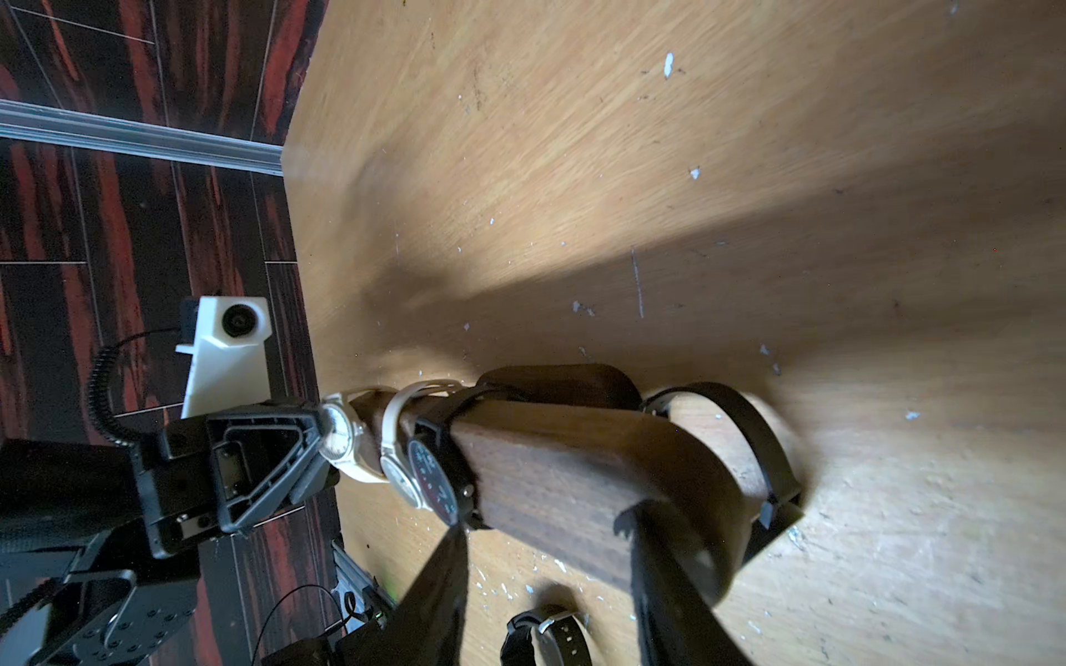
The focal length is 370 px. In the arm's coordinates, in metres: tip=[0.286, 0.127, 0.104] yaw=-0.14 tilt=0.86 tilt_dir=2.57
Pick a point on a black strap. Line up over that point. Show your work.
Black strap: pixel (755, 438)
Where the gripper would land: (577, 519)
Offset right in the image ≈ 0.026 m
Offset up in the image ≈ 0.011 m
Image right, in the arm's axes = (cos(yaw), sin(yaw)) = (cos(-0.14), sin(-0.14)) = (0.990, -0.140)
Image up, in the arm's axes = (-sin(yaw), cos(yaw)) = (0.140, 0.990)
Move = offset right × image right + offset up × image up = 0.026 × (0.990, -0.140) + 0.011 × (0.140, 0.990) = (0.027, 0.007) m
Target = tip + move = (0.286, 0.127) + (0.027, 0.007) = (0.313, 0.134) m
Length of the move = √(0.027² + 0.007²) = 0.028 m
Lined up already (within 0.02 m)? 0.028 ≥ 0.02, so no
